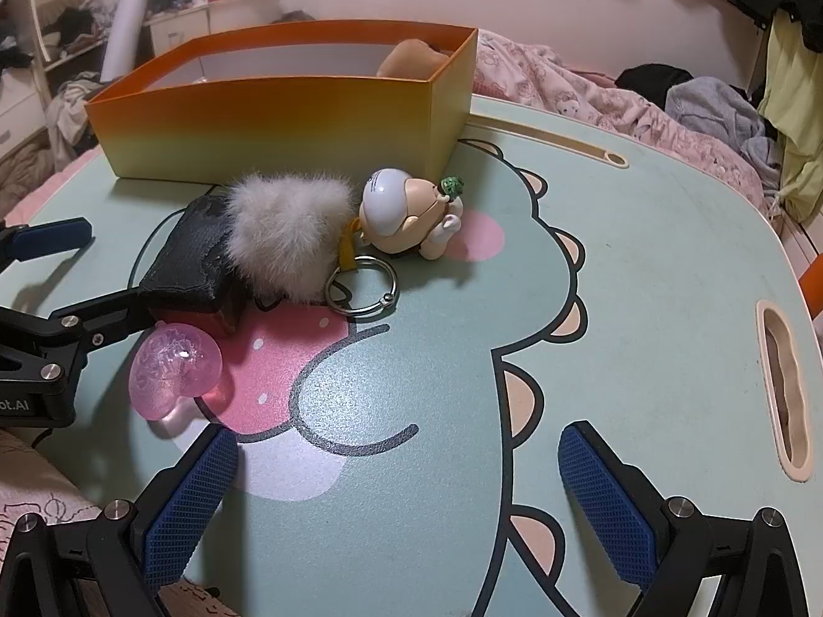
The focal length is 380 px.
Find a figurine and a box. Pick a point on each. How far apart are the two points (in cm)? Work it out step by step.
Figurine: pixel (406, 213), depth ≈ 13.5 cm
Box: pixel (286, 96), depth ≈ 14.3 cm
Gap in the image plane ≈ 8.0 cm
Depth gap = 14.3 - 13.5 = 0.8 cm
Total distance = √(gap in the image plane² + depth gap²) = √(8.0² + 0.8²) = 8.0 cm
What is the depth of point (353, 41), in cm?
21.8
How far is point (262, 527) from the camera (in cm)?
9.4
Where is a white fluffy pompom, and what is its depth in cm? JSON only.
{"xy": [286, 221], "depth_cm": 11.7}
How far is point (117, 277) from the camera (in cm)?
15.5
